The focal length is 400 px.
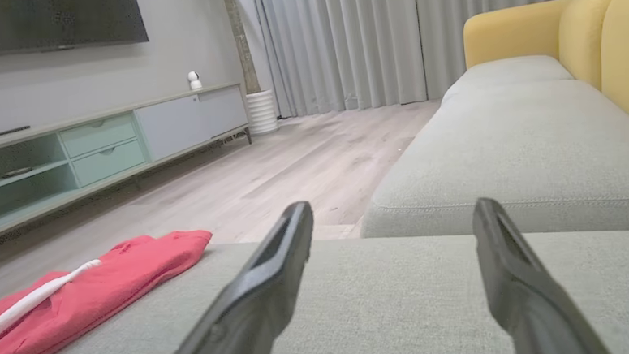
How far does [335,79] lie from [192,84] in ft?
4.605

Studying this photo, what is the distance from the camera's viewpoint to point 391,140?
2.568 metres

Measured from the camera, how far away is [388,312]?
0.336 metres

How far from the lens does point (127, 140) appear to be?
2444 millimetres

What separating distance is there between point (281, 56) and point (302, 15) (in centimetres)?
47.2

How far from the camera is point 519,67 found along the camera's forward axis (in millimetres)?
1971

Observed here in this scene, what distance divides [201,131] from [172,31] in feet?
2.915

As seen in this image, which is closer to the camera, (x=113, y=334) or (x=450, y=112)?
(x=113, y=334)

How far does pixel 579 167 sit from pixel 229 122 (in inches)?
112.26

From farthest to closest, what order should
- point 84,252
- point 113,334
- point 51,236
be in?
point 51,236, point 84,252, point 113,334

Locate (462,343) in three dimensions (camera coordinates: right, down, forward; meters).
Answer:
(0.107, 0.123, 0.278)

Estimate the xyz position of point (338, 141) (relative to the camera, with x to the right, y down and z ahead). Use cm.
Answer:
(17.0, -25.1, 286.2)

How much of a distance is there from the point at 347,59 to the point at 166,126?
6.529 ft

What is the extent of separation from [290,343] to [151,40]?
10.374ft

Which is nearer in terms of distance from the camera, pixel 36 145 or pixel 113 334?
pixel 113 334

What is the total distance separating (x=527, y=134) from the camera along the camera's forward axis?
0.791 metres

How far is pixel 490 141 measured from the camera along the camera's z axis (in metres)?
0.800

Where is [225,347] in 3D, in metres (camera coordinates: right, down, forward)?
(-0.015, 0.029, 0.072)

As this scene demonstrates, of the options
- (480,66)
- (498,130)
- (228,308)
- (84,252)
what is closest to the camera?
(228,308)

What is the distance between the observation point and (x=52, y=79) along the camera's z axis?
2480 millimetres

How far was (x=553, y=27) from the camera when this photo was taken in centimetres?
234.1

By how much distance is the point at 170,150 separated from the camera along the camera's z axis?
271.5cm
